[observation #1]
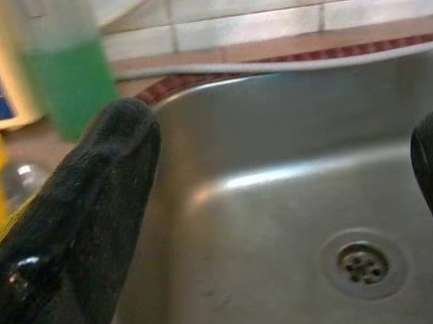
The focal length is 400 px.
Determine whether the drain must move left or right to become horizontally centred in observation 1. left
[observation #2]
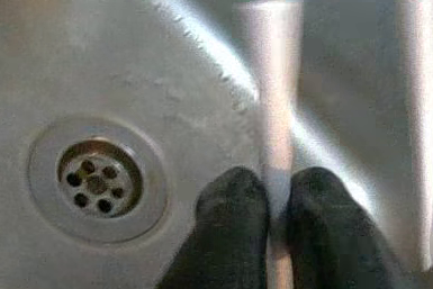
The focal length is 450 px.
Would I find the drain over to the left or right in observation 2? left
